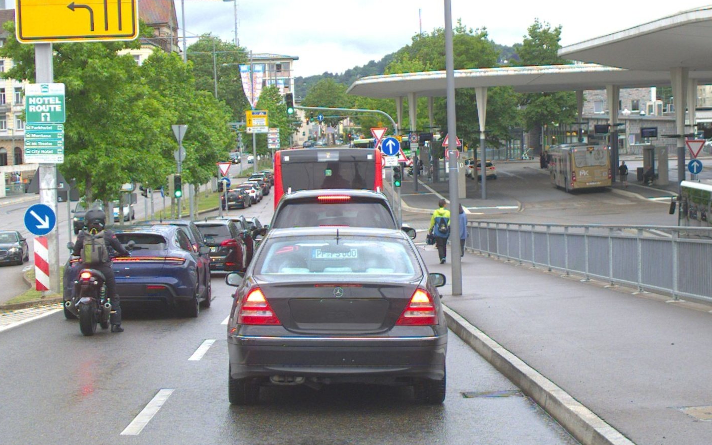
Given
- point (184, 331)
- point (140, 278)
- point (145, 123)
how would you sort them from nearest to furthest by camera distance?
point (184, 331)
point (140, 278)
point (145, 123)

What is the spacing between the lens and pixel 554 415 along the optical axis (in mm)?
13210

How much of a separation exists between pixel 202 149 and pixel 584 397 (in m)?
59.8

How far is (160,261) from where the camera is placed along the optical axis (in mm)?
24947

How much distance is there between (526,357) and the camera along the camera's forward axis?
16.3m

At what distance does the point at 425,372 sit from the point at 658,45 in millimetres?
45487

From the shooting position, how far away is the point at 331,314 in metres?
12.6

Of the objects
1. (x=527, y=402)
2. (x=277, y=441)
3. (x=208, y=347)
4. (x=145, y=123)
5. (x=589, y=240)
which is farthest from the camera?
(x=145, y=123)

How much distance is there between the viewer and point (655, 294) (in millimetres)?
25359

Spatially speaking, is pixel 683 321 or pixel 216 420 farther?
pixel 683 321

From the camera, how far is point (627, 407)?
11.9m

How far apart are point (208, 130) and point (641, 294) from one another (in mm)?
48208

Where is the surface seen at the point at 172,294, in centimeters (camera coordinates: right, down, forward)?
(-265, 102, 2486)

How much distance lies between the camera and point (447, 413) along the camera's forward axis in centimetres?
1298

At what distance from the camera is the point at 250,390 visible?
13319 mm

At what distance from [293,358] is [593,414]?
2.28 m

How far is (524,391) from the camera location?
569 inches

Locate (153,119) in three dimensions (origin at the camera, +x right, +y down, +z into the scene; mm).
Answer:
(-6179, -3122, 52593)

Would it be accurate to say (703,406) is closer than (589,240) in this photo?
Yes

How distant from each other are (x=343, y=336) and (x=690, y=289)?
11421mm

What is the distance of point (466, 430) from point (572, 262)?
22.5 metres

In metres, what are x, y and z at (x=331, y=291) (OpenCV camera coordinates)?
(-0.18, 0.50, 12.62)

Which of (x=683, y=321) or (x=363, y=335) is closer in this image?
(x=363, y=335)
